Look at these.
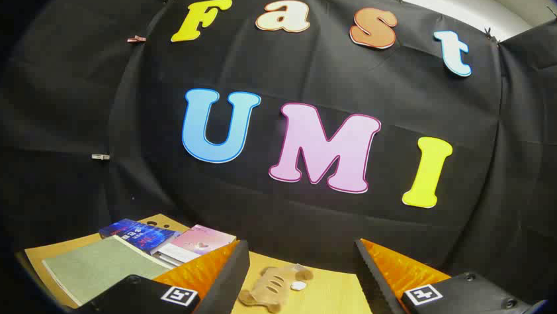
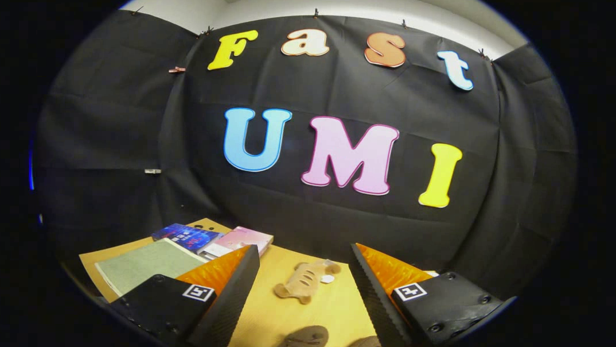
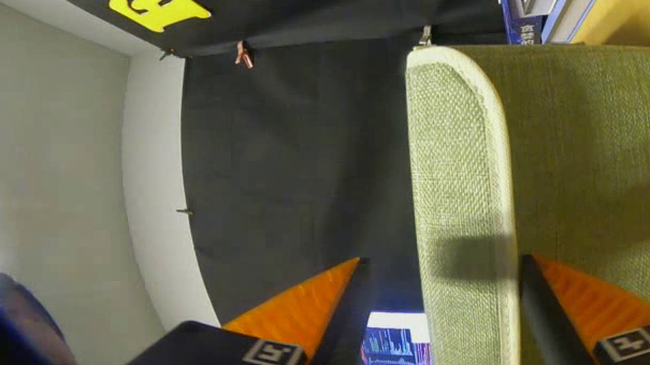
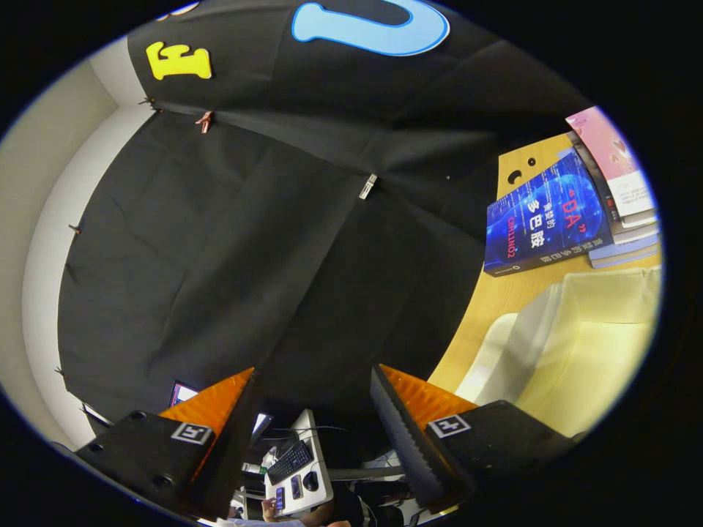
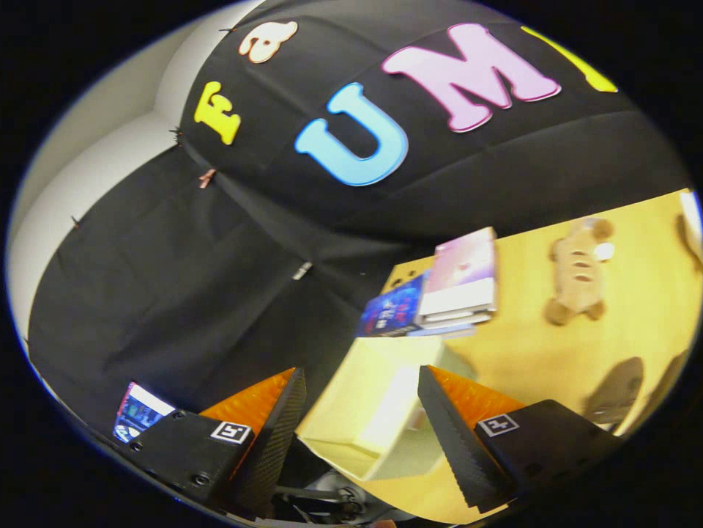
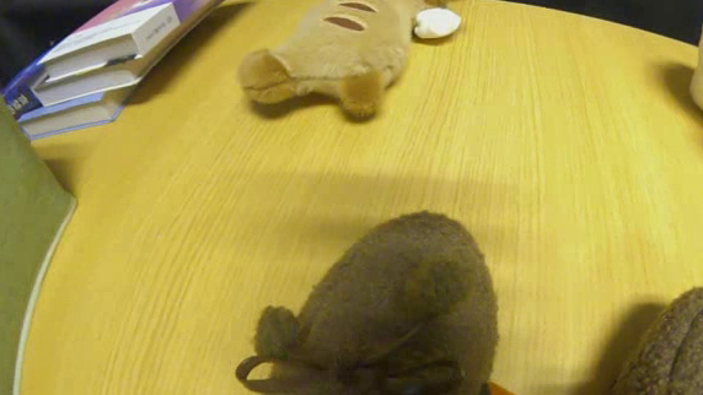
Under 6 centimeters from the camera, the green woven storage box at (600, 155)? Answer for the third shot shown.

No.

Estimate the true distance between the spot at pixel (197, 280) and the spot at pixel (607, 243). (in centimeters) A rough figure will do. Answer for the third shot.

Roughly 185 centimeters.

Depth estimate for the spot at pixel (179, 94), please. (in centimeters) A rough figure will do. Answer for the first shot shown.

Roughly 87 centimeters.

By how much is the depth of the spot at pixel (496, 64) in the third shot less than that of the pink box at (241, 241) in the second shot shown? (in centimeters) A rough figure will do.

44 centimeters.

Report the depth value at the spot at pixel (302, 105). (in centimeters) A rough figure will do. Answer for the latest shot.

Roughly 33 centimeters.

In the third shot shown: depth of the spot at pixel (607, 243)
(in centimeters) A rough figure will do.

Roughly 14 centimeters.

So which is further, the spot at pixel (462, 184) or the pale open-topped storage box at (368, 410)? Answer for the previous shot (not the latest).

The spot at pixel (462, 184).

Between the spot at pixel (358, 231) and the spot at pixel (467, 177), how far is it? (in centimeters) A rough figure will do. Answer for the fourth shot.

Roughly 45 centimeters.

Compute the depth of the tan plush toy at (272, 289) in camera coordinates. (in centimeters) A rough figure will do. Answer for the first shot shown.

Roughly 45 centimeters.

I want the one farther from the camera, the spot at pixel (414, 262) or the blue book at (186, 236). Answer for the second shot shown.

The spot at pixel (414, 262).

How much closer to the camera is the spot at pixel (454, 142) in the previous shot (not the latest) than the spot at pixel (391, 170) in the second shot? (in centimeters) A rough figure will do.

20 centimeters.

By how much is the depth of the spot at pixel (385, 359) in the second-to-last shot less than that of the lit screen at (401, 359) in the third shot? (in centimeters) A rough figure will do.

54 centimeters.

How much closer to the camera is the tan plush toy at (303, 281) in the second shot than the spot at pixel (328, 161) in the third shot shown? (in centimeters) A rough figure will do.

72 centimeters.

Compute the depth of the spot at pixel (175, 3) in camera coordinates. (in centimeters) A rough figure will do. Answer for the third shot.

Roughly 95 centimeters.

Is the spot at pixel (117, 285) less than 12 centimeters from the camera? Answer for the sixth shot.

No.

